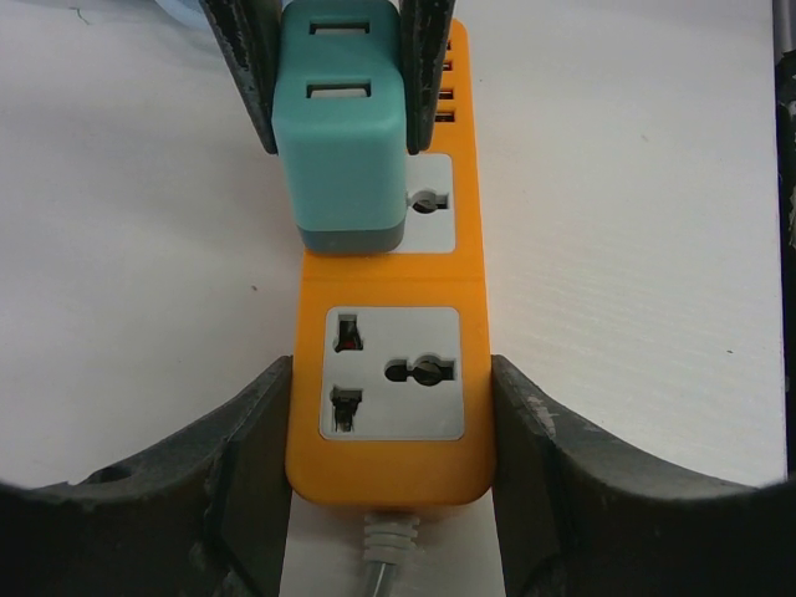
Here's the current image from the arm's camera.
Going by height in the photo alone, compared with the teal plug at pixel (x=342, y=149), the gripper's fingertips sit lower.
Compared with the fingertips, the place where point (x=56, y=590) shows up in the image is lower.
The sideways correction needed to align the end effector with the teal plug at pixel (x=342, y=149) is 1 centimeter to the left.
